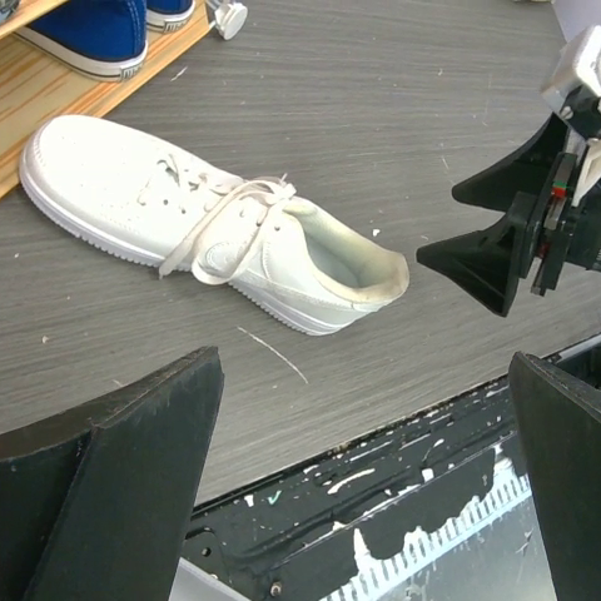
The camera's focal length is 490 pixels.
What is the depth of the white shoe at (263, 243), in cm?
33.8
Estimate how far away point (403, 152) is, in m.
0.575
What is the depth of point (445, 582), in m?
0.460
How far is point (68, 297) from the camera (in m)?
0.363
